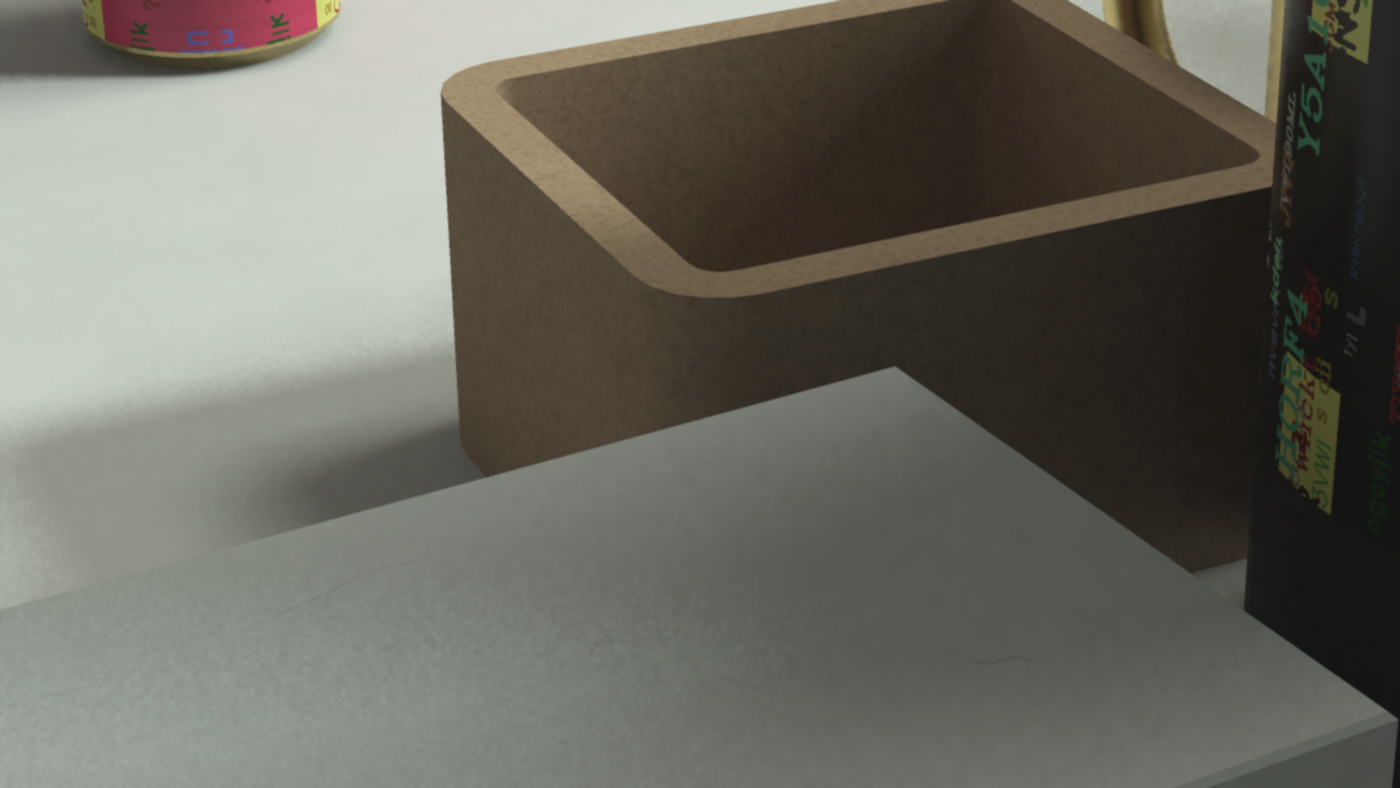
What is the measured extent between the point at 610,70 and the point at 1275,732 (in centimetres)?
19.3

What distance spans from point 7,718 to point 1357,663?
6.46 inches

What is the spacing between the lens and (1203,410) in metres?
0.446

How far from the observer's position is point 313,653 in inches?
13.37

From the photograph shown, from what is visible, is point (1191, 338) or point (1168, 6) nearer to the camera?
point (1191, 338)

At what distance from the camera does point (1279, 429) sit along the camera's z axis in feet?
1.306

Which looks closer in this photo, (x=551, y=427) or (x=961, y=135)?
(x=551, y=427)

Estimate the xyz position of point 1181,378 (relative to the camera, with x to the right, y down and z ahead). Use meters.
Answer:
(0.066, -0.002, 0.441)

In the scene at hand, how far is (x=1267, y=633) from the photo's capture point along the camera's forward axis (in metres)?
0.340

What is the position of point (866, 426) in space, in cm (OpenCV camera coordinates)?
(2.0, 0.4, 38.4)

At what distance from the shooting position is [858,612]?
34.5 centimetres

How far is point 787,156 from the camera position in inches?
19.75

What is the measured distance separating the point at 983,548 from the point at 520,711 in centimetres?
6.0

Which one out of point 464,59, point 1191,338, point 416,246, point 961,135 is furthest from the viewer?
point 464,59

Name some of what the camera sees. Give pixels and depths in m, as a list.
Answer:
- bin (850, 157): 0.507 m

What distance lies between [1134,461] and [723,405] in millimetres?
66

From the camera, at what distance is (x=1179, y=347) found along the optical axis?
0.439 meters

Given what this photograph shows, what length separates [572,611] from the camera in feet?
1.137
